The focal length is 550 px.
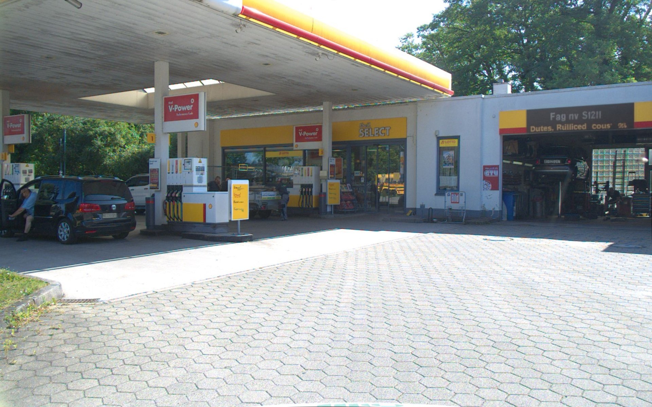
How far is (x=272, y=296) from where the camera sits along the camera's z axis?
767cm

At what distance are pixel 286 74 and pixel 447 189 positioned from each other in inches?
311

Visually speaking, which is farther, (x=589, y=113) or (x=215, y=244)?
(x=589, y=113)

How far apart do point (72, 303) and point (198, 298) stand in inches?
64.6

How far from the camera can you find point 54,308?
22.7 ft

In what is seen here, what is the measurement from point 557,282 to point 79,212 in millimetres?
10655

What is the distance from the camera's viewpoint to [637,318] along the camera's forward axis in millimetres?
6385

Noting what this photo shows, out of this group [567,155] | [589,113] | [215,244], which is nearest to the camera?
[215,244]

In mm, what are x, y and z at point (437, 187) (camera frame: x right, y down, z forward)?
(4183, -496, 21543)

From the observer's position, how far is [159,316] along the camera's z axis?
261 inches

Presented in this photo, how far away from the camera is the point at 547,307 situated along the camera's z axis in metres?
6.91

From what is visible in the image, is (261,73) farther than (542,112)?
No

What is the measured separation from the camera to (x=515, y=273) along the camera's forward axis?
30.9 feet

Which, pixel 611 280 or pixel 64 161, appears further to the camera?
pixel 64 161

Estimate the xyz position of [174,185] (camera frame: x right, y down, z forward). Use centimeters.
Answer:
(-438, -40, 1531)

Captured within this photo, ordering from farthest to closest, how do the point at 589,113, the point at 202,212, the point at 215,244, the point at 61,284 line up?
the point at 589,113 → the point at 202,212 → the point at 215,244 → the point at 61,284

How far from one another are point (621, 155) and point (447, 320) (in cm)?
2356

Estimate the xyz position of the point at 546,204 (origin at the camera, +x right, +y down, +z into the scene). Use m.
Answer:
(10.46, 0.18, 26.64)

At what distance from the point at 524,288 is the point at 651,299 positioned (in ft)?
5.33

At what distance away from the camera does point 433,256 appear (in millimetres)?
11322

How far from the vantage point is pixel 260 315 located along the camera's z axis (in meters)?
6.46

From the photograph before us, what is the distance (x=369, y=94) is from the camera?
2124 cm

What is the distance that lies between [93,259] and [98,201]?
2685 millimetres
